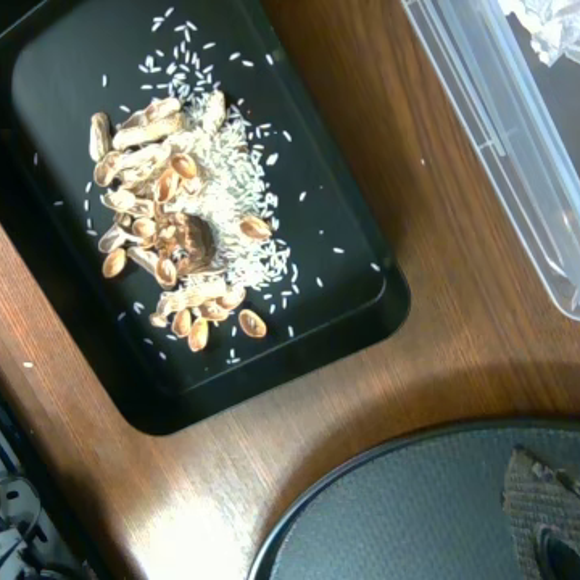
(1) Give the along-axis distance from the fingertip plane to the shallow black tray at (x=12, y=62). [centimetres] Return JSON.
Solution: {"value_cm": 27.1}
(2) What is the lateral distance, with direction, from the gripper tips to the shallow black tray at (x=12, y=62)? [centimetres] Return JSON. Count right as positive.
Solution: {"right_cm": -14.6}
